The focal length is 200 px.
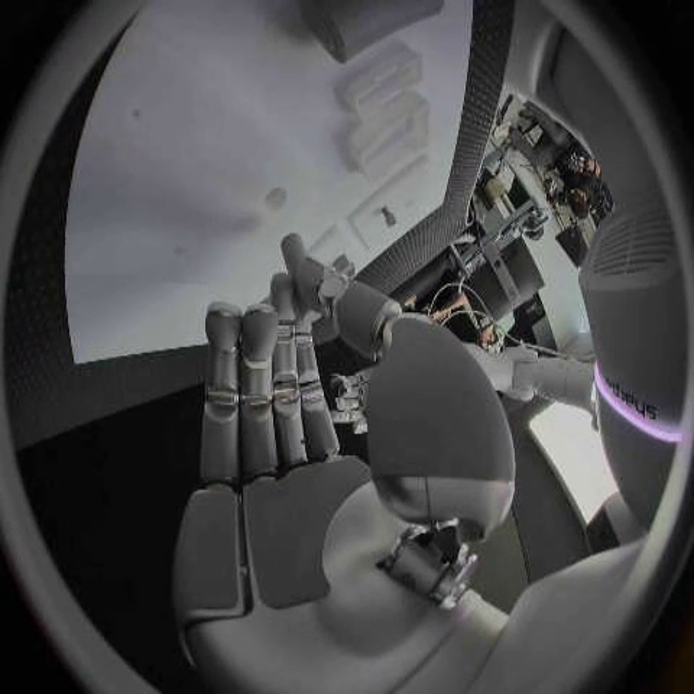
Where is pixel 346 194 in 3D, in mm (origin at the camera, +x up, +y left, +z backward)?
(119, -5, -167)

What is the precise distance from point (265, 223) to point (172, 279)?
3.23 inches

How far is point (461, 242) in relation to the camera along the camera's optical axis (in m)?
1.341

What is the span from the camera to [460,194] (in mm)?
305

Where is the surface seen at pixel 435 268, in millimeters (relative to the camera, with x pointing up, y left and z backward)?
(459, -697, -1287)

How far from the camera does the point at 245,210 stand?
0.113 m

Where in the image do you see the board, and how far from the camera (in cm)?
(188,190), 7.4 cm

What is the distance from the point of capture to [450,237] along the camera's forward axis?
1.752 feet

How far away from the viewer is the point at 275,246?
6.77 inches

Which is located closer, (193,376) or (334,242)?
(334,242)

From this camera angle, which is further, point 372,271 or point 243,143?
point 372,271

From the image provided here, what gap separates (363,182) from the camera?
165mm

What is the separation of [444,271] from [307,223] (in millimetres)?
1509

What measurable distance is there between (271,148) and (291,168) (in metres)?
0.023

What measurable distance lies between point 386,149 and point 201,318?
236 mm

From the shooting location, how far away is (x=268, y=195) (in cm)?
11.7

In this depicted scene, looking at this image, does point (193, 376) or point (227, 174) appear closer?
point (227, 174)

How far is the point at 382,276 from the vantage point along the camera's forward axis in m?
0.484
